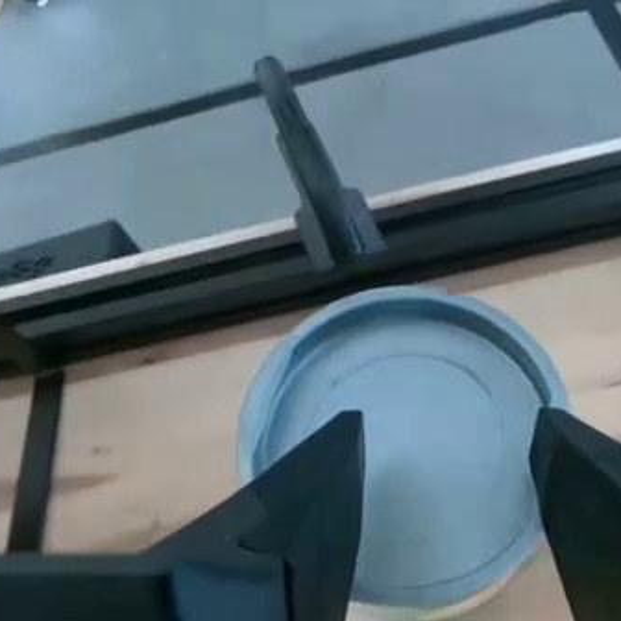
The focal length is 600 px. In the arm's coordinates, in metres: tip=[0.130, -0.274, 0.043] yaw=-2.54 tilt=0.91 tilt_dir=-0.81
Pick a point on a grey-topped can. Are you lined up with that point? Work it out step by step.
Grey-topped can: at (398, 435)
Spot straight below the gripper: (455, 439)
Error right in the image ≈ -0.011 m
Error up in the image ≈ 0.002 m
Image right, in the arm's axes = (cos(yaw), sin(yaw)) = (cos(-2.54), sin(-2.54)) = (-0.824, -0.566)
Image up, in the arm's axes = (-sin(yaw), cos(yaw)) = (0.566, -0.824)
Move = error right * image right + error up * image up = -0.011 * (-0.824, -0.566) + 0.002 * (0.566, -0.824) = (0.010, 0.005) m
Target = tip + move = (0.130, -0.274) + (0.010, 0.005) = (0.140, -0.269) m
Distance to move = sqrt(0.010^2 + 0.005^2) = 0.011 m
Lined up (within 0.02 m)? 0.011 < 0.02, so yes
